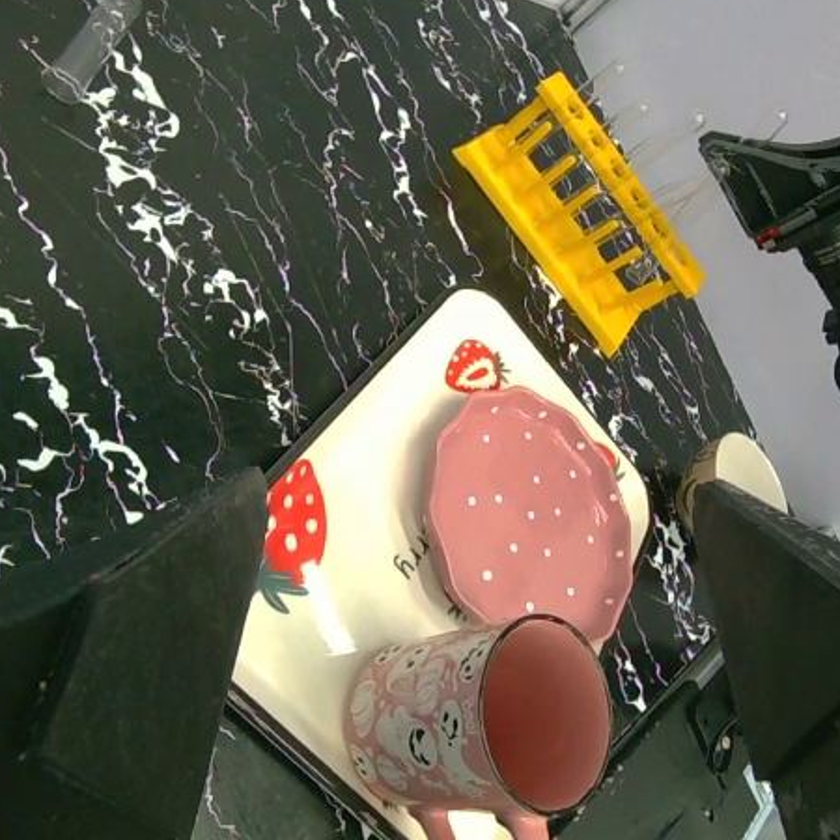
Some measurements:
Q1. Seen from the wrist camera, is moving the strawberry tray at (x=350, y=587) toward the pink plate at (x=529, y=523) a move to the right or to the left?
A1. Right

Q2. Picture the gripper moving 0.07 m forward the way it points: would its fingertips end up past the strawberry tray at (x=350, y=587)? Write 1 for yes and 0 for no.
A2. 0

